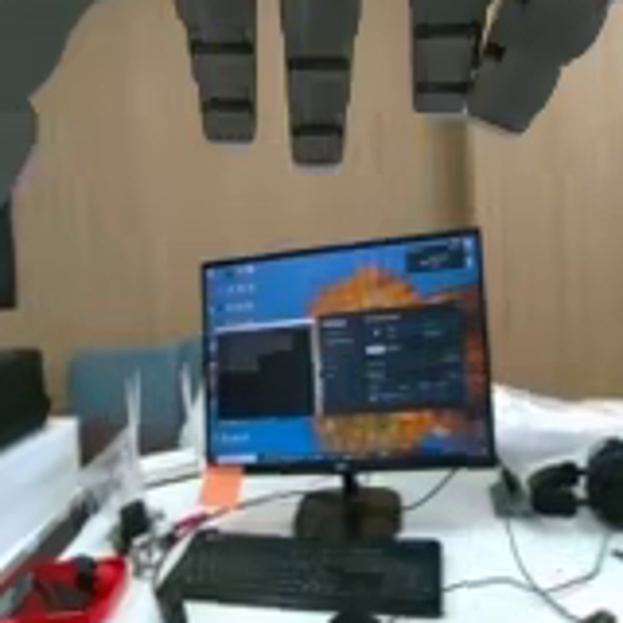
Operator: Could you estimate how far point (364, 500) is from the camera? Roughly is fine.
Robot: 107 centimeters
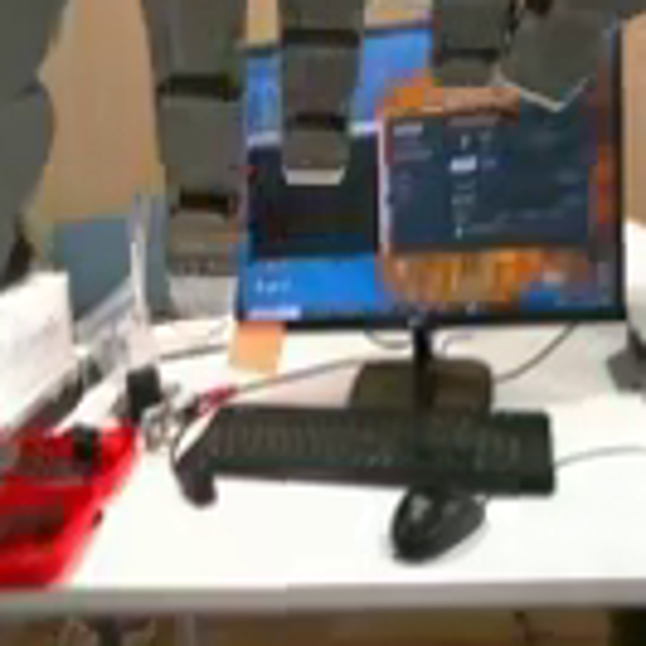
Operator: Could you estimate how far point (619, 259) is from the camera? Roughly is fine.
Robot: 89 centimeters
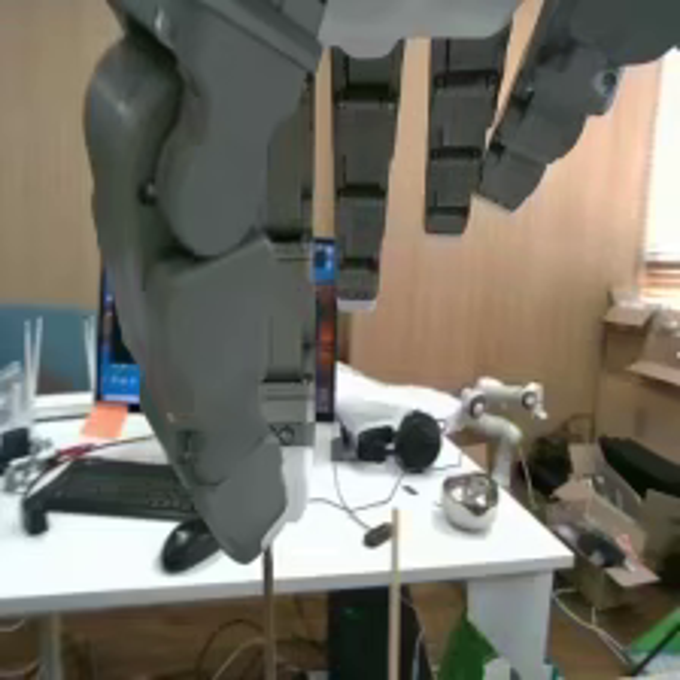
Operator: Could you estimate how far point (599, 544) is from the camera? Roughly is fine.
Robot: 188 centimeters
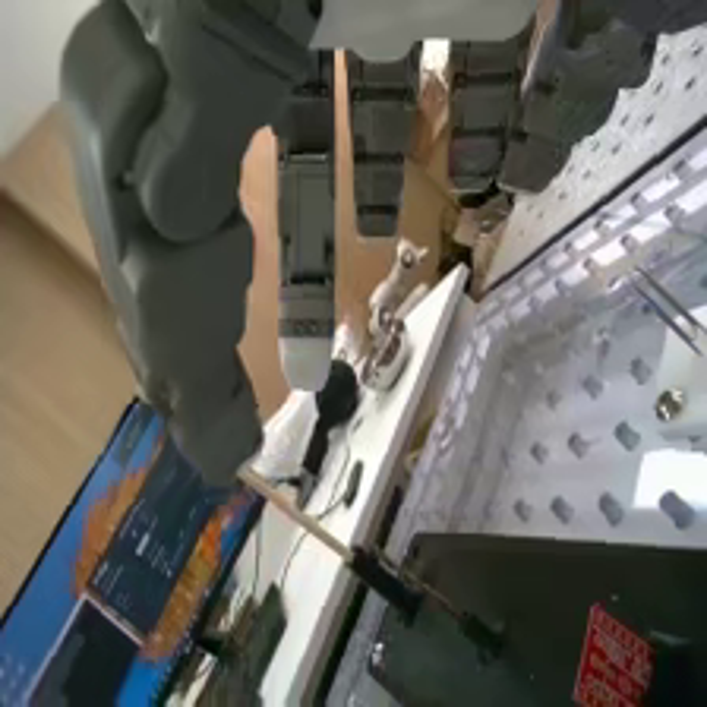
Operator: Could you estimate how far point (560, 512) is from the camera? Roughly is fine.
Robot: 18 centimeters
